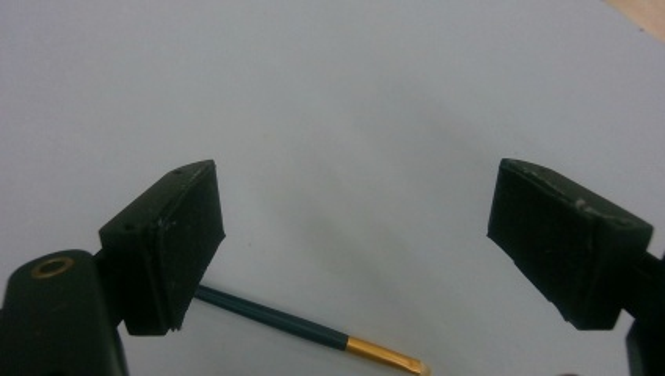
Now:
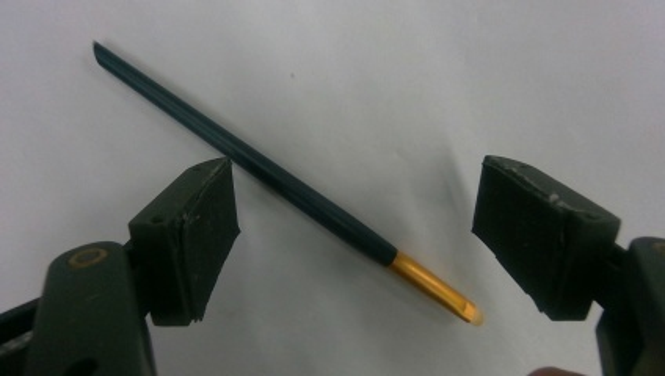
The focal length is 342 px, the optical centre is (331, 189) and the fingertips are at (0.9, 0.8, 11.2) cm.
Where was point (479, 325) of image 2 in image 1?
[427, 375]
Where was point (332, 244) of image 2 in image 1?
[289, 341]
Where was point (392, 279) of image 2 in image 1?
[346, 358]
